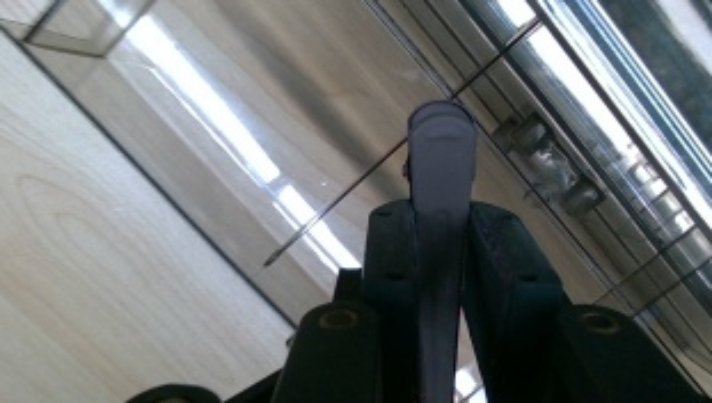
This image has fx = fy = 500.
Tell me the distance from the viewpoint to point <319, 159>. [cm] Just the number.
21.0
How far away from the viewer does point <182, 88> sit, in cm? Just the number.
21.1
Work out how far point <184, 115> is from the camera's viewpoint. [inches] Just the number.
8.4
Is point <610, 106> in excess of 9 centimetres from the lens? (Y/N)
Y
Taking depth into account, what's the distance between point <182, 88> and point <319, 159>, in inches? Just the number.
2.4
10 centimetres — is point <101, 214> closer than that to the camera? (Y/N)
N
